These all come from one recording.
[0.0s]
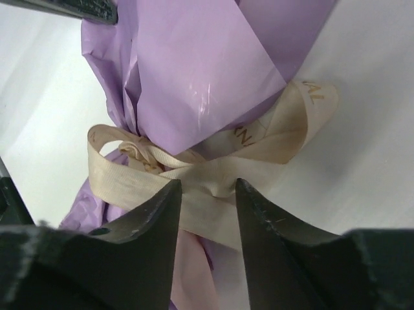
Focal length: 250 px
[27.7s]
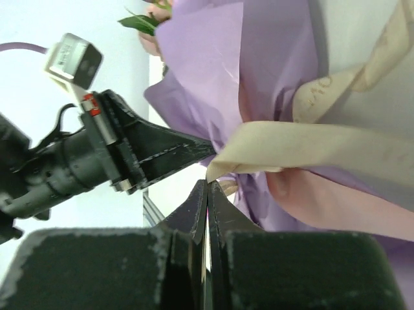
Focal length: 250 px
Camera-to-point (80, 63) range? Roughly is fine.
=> The z-distance from the camera to point (80, 63) is 0.22 meters.
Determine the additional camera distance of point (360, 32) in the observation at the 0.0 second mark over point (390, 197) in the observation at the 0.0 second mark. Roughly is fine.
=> With point (390, 197) in the observation at the 0.0 second mark set to zero depth, point (360, 32) in the observation at the 0.0 second mark sits at 0.02 meters.
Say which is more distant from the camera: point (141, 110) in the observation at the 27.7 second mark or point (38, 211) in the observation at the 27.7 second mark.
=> When point (141, 110) in the observation at the 27.7 second mark and point (38, 211) in the observation at the 27.7 second mark are compared by camera distance, the farther is point (141, 110) in the observation at the 27.7 second mark.
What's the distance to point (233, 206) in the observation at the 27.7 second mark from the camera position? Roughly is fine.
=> The camera's distance to point (233, 206) in the observation at the 27.7 second mark comes out to 0.10 meters.
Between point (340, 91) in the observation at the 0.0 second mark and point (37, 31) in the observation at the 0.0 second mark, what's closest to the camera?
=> In the depth comparison of point (340, 91) in the observation at the 0.0 second mark and point (37, 31) in the observation at the 0.0 second mark, the closer one is point (340, 91) in the observation at the 0.0 second mark.
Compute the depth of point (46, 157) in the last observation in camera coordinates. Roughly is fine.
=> Point (46, 157) in the last observation appears at a camera distance of 0.23 meters.
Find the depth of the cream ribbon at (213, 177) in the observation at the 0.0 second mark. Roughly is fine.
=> The depth at the cream ribbon at (213, 177) in the observation at the 0.0 second mark is 0.14 meters.
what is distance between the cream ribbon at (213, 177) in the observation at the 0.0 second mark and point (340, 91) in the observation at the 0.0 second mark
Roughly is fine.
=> The distance separating the cream ribbon at (213, 177) in the observation at the 0.0 second mark and point (340, 91) in the observation at the 0.0 second mark is roughly 0.10 meters.
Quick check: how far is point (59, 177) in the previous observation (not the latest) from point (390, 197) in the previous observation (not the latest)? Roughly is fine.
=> The Euclidean distance from point (59, 177) in the previous observation (not the latest) to point (390, 197) in the previous observation (not the latest) measures 0.29 meters.
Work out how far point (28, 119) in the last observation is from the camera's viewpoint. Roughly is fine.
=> From where the picture was taken, point (28, 119) in the last observation is about 0.57 meters away.
